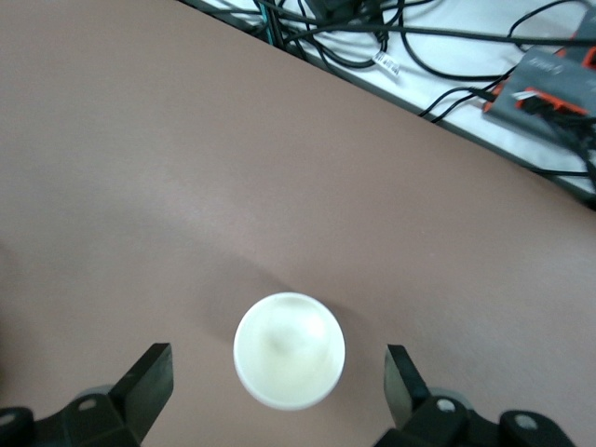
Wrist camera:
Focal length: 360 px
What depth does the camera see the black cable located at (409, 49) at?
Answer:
34.9 cm.
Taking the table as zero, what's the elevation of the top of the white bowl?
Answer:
8.3 cm.
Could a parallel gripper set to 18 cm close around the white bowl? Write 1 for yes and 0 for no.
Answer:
1
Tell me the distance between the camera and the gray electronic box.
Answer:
31.2 cm.
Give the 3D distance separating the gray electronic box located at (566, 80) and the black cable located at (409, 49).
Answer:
13.9 cm.
